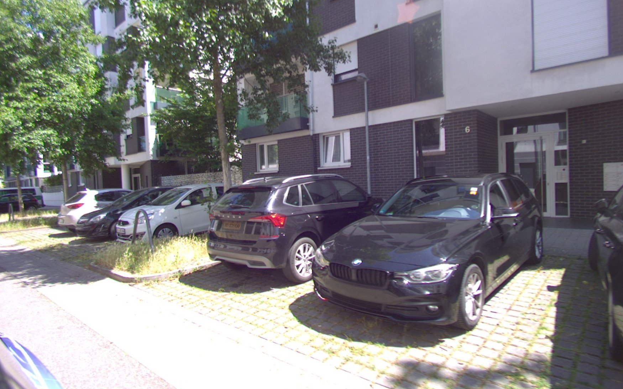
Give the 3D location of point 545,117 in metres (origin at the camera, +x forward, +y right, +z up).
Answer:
(11.23, 7.48, 2.40)

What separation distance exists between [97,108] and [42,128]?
3.21 m

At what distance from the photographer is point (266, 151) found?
49.6ft

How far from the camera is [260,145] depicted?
1521 cm

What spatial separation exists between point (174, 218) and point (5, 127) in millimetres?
10252

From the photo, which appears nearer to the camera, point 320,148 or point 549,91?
point 549,91

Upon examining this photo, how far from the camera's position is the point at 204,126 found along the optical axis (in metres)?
17.9

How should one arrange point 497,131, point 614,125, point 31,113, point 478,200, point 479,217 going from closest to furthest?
point 478,200, point 479,217, point 614,125, point 497,131, point 31,113

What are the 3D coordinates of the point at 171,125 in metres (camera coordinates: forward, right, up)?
(19.42, -7.64, 3.68)

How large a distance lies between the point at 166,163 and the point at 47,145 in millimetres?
7581

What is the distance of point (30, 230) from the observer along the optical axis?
47.7 feet

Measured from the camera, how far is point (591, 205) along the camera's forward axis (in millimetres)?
9419

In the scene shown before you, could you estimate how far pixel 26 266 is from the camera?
7724 millimetres

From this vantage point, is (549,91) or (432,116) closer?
(549,91)

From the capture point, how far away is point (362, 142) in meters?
11.7

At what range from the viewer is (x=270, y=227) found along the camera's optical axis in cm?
480

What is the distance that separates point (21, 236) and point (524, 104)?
680 inches

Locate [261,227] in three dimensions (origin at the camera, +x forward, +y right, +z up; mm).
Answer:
(4848, -681, -432)

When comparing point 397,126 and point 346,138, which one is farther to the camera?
point 346,138

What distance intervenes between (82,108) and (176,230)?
31.9ft

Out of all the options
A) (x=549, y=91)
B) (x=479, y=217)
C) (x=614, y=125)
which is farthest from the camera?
(x=614, y=125)

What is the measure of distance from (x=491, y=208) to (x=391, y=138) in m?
6.27

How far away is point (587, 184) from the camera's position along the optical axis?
9.43 m
